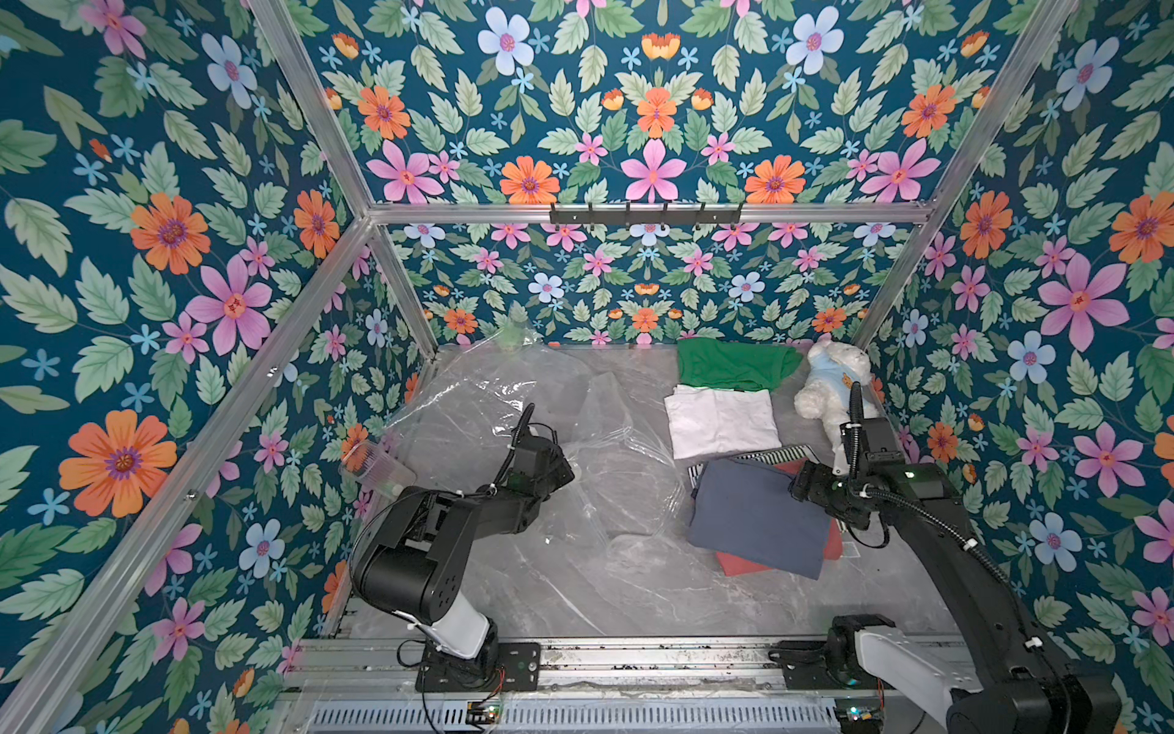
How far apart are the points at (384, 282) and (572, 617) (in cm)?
84.9
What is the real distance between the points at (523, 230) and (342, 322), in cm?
42.0
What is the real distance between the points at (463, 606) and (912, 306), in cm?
111.2
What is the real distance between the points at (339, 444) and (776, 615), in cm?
90.5
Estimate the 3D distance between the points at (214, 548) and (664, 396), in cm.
85.5
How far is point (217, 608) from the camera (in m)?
0.629
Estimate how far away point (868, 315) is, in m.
1.170
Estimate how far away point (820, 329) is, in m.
1.233
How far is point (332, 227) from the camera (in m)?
0.869
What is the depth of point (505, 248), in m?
1.027
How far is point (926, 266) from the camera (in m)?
1.002
